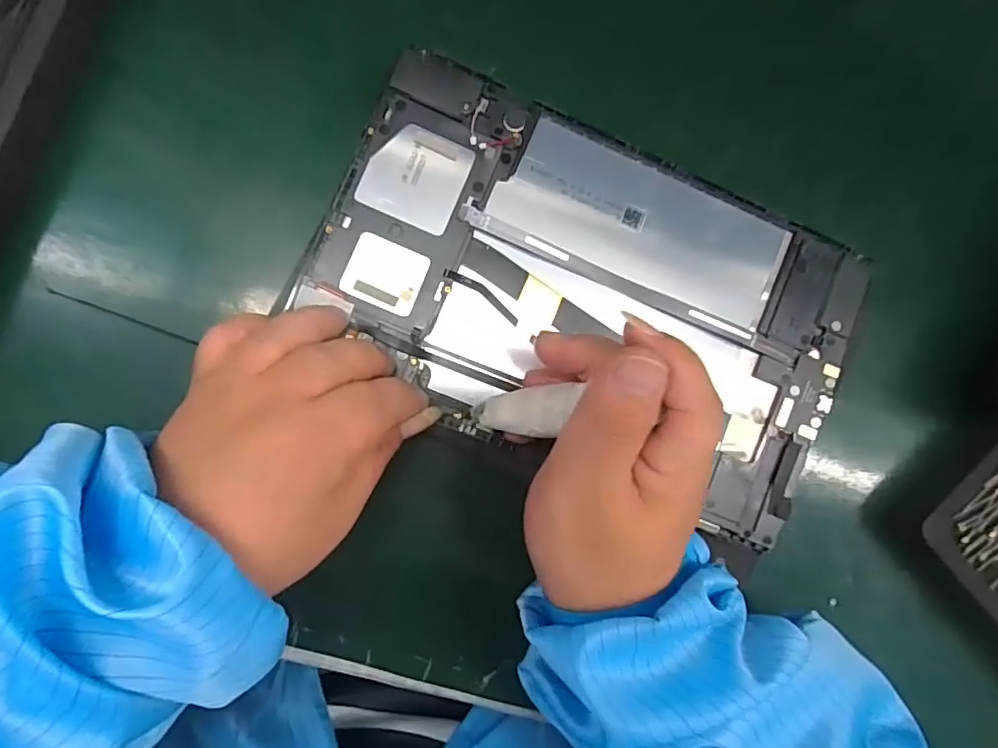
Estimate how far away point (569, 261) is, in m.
0.242
